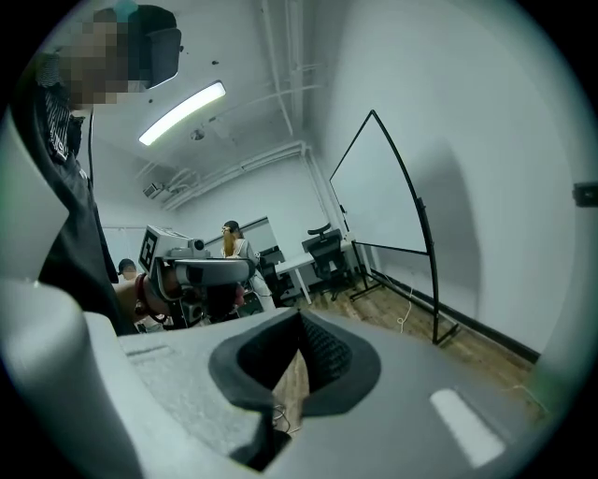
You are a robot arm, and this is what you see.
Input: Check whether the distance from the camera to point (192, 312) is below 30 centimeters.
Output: yes
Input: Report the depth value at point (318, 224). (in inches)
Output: 137.7 inches
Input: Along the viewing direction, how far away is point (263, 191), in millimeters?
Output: 3472 millimeters
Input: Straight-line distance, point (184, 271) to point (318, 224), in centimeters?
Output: 342.5 centimeters
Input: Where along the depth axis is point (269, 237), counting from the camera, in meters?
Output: 3.600 meters
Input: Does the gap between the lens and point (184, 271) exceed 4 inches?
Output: yes
